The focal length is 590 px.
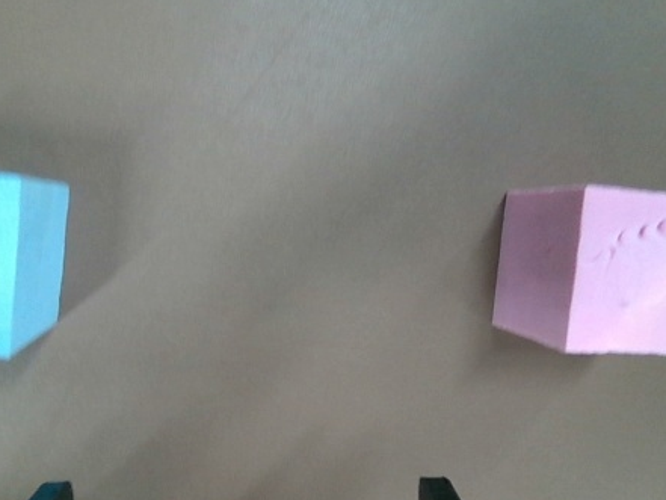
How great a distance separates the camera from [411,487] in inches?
10.94

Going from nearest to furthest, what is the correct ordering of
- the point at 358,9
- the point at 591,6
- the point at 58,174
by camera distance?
the point at 58,174
the point at 358,9
the point at 591,6

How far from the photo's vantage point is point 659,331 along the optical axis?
0.23m

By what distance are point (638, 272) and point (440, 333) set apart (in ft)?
0.28

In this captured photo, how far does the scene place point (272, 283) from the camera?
258 millimetres

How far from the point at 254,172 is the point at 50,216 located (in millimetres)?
85

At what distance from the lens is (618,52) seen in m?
0.28

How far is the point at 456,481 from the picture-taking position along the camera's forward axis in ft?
0.93

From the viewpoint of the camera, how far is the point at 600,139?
28.4cm

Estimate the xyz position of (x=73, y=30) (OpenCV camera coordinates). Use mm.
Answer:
(-107, -90, 236)

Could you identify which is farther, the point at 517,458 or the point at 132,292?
the point at 517,458

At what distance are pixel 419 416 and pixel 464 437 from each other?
2.6 cm

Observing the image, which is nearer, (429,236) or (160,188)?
(160,188)

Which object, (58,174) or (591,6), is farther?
(591,6)

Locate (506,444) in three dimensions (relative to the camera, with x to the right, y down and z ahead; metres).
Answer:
(0.084, 0.095, 0.286)

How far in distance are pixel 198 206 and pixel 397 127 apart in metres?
0.09

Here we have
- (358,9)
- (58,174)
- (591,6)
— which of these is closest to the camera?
(58,174)

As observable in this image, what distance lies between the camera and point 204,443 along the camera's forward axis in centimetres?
25.6

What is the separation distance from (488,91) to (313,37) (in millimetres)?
83

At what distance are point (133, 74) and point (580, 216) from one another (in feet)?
0.61

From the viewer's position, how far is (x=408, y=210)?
26.8 cm

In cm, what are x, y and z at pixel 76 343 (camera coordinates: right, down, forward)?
(-11.1, 4.0, 24.3)

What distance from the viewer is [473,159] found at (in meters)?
0.27
